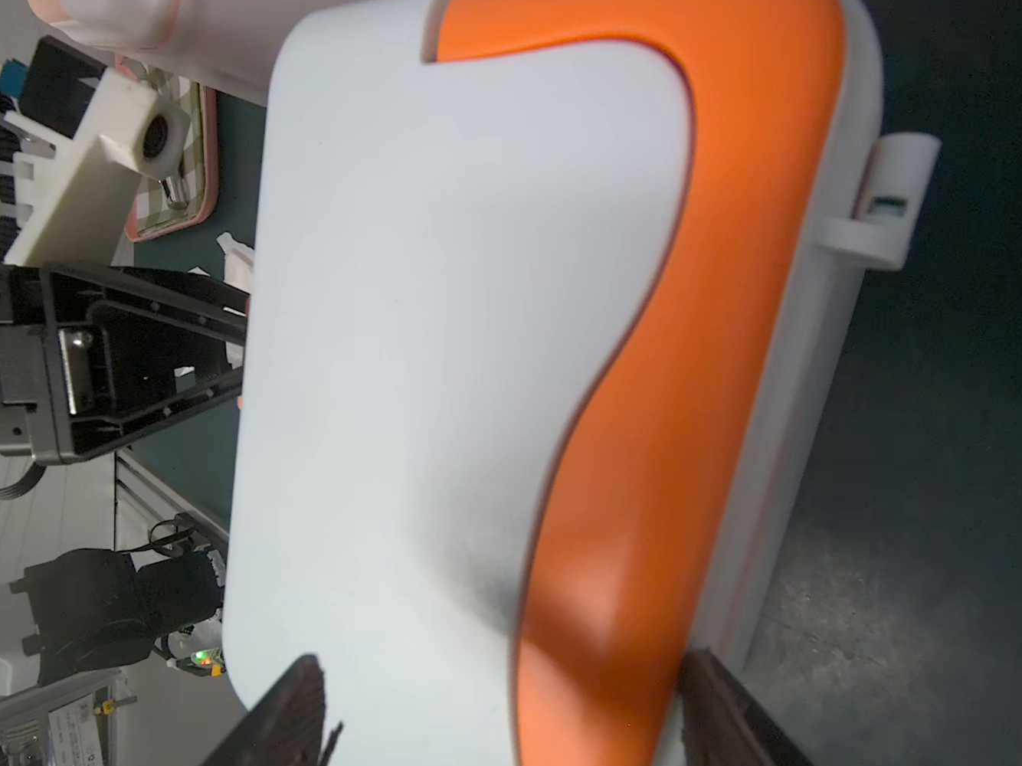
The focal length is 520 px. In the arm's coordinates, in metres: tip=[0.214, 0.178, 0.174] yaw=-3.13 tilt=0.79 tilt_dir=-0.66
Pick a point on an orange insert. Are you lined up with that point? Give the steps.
Orange insert: at (735, 9)
Going straight down, the gripper lands at: (515, 671)
Gap right in the picture ≈ 0.038 m
Gap up in the picture ≈ 0.104 m
Picture right, in the arm's axes = (cos(yaw), sin(yaw)) = (cos(-3.13), sin(-3.13)) = (-1.000, -0.012)
Picture up, in the arm's axes = (-sin(yaw), cos(yaw)) = (0.012, -1.000)
Move = gap right * picture right + gap up * picture up = 0.038 * (-1.000, -0.012) + 0.104 * (0.012, -1.000) = (-0.037, -0.104) m
Goal = tip + move = (0.214, 0.178) + (-0.037, -0.104) = (0.177, 0.074) m
Distance to move = sqrt((-0.037)^2 + (-0.104)^2) = 0.110 m
Lined up (within 0.02 m)? 0.110 >= 0.02, so no
